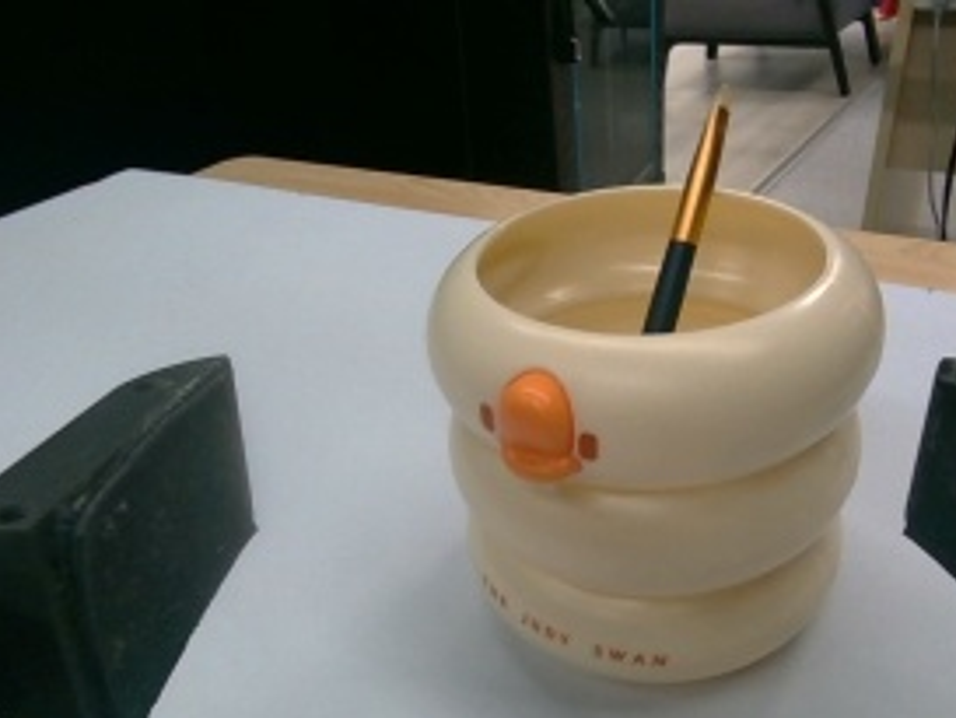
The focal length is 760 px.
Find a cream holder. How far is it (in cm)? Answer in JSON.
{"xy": [656, 436], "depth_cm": 14.3}
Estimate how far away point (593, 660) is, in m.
0.183
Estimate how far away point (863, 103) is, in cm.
281.2
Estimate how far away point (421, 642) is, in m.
0.213
